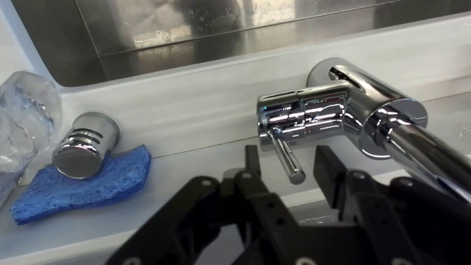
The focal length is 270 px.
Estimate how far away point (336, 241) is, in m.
0.09
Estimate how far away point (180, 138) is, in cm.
30.0
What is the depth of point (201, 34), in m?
0.41
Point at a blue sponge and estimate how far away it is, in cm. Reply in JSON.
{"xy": [121, 180], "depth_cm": 23.5}
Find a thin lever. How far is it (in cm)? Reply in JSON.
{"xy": [293, 169], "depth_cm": 16.8}
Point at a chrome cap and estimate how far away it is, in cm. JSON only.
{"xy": [86, 144], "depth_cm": 22.9}
